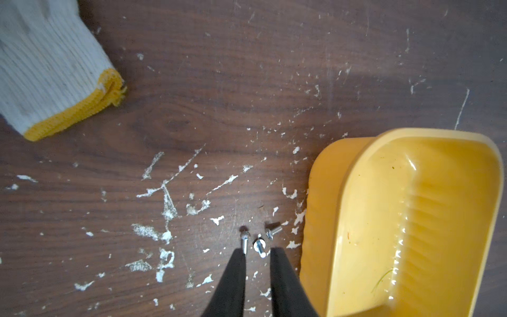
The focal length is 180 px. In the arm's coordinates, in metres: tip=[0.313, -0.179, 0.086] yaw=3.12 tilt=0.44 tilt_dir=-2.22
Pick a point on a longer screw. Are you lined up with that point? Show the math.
Longer screw: pixel (245, 234)
Going straight down, the gripper lands at: (234, 204)
Error right in the picture ≈ 0.010 m
Error up in the picture ≈ -0.028 m
Picture right, in the arm's axes = (cos(yaw), sin(yaw)) = (cos(3.12), sin(3.12)) = (-1.000, 0.022)
Picture up, in the arm's axes = (-sin(yaw), cos(yaw)) = (-0.022, -1.000)
Move = error right × picture right + error up × picture up = 0.010 × (-1.000, 0.022) + (-0.028) × (-0.022, -1.000) = (-0.009, 0.028) m
Target = tip + move = (0.313, -0.179) + (-0.009, 0.028) = (0.304, -0.151) m
Length of the move = √((-0.009)² + 0.028²) = 0.029 m
Lined up (within 0.02 m)? 0.029 ≥ 0.02, so no
